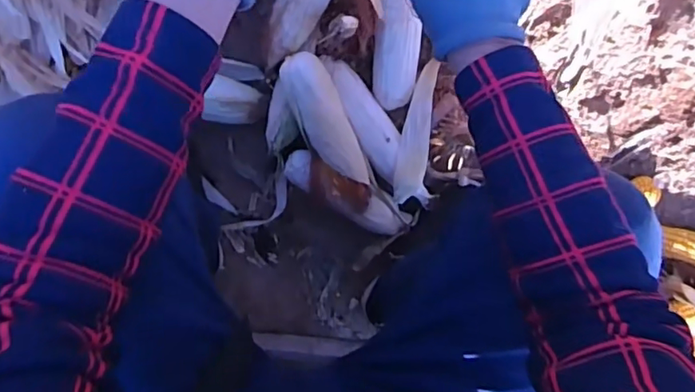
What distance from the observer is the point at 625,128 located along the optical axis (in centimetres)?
74.4

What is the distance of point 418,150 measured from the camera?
717 mm

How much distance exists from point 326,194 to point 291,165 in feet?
0.205

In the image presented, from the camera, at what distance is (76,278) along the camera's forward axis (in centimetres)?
28.3

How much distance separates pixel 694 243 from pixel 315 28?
601mm

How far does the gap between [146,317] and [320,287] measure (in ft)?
1.430

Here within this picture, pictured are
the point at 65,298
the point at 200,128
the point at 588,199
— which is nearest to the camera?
the point at 65,298

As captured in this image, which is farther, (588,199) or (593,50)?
(593,50)

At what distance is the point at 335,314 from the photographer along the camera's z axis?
2.673 ft

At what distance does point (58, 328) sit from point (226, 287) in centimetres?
51.6

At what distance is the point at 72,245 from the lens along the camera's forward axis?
0.282 meters

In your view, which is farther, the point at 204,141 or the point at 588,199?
the point at 204,141

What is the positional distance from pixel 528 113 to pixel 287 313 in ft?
1.692

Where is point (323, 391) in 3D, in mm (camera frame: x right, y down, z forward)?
(-20, 168, 476)

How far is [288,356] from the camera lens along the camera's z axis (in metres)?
0.796

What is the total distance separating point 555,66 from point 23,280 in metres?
0.654

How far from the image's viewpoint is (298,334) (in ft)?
2.630

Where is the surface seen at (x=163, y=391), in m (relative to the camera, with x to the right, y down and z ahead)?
(-0.127, 0.135, 0.382)

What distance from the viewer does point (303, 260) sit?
79.7 centimetres

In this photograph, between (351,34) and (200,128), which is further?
(200,128)

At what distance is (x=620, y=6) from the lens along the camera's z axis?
25.35 inches

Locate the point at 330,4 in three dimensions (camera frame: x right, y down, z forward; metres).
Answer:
(-0.021, -0.236, 0.682)

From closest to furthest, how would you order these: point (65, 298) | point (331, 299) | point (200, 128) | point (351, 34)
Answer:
point (65, 298) < point (351, 34) < point (200, 128) < point (331, 299)
